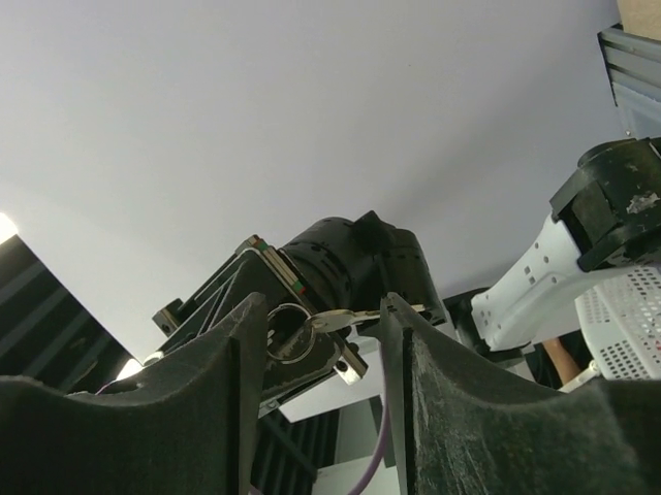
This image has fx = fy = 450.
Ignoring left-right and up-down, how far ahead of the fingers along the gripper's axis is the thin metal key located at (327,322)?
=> 0.5 in.
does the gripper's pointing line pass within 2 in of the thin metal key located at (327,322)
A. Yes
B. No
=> A
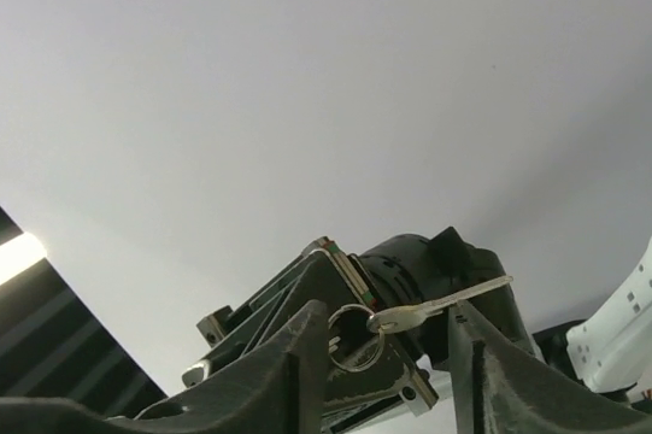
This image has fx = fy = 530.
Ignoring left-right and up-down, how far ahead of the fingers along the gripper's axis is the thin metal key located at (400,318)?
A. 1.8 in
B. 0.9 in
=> B
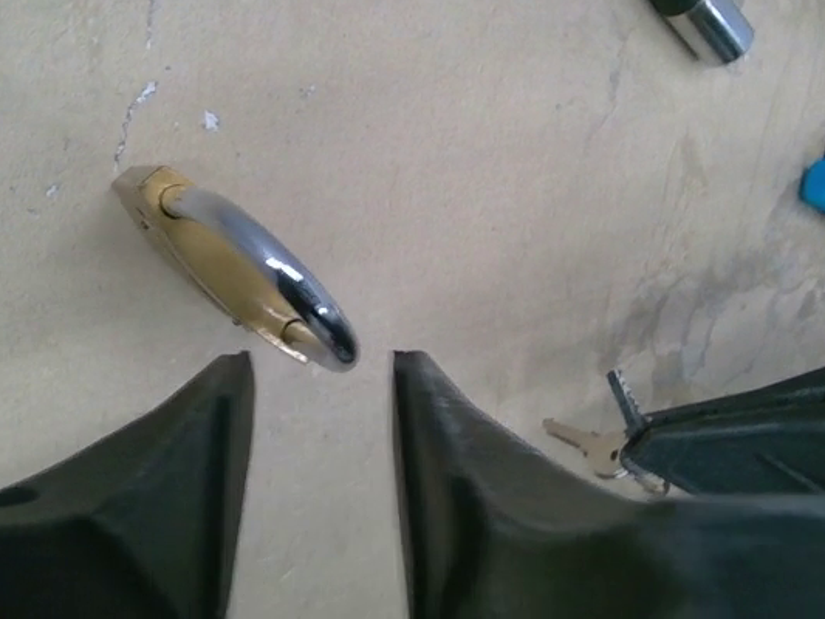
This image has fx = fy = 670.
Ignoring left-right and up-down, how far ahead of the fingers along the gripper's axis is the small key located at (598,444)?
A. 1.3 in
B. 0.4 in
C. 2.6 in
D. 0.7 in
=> C
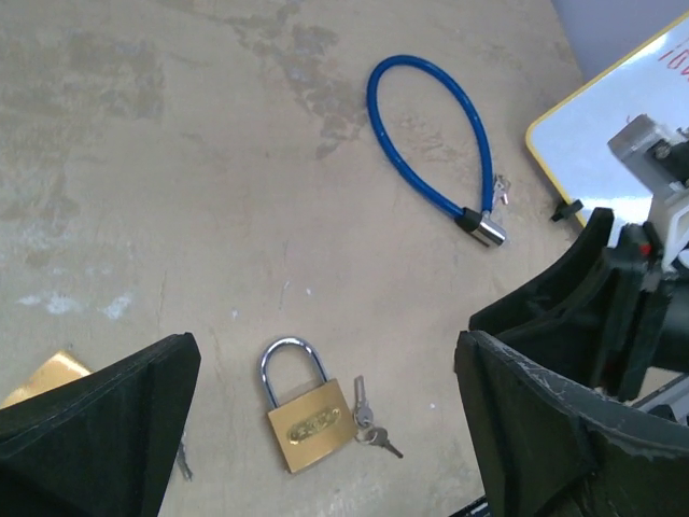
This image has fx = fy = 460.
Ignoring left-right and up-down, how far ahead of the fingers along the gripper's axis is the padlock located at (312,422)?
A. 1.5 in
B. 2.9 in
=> B
